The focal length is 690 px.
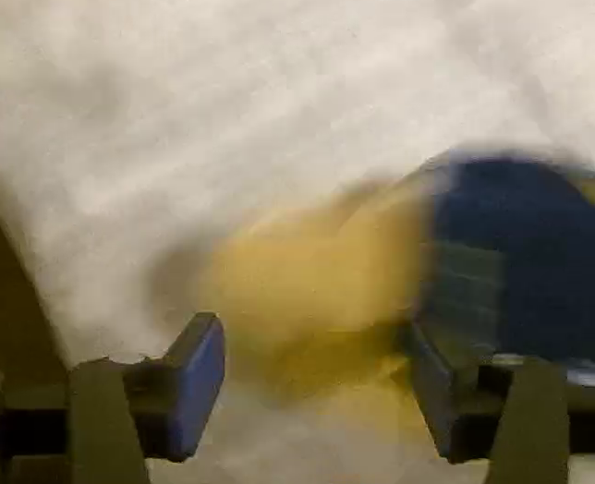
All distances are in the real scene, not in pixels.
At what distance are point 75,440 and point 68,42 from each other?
184 mm

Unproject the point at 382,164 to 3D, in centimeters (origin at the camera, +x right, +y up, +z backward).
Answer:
(3.1, 2.8, -25.2)

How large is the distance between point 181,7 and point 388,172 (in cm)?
9.8

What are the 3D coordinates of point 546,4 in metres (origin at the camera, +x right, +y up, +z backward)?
(0.113, 0.106, -0.283)

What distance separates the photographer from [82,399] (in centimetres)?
9.0

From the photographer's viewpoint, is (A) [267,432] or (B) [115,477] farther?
(A) [267,432]

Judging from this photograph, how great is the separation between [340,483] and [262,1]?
179 millimetres

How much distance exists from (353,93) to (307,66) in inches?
0.79

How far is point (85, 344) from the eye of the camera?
0.766ft

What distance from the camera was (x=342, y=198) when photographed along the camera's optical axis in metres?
0.247

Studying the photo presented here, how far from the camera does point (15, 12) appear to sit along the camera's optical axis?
22.6 centimetres

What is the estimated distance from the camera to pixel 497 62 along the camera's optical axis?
0.272 metres

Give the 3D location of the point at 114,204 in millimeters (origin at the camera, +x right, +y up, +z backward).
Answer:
(-63, 12, -232)

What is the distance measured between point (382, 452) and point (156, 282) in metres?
0.100

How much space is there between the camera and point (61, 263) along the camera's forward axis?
0.762 feet

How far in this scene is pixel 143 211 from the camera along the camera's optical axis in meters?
0.233

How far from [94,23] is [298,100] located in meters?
0.079

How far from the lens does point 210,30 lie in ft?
0.781

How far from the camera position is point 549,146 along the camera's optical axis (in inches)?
11.01
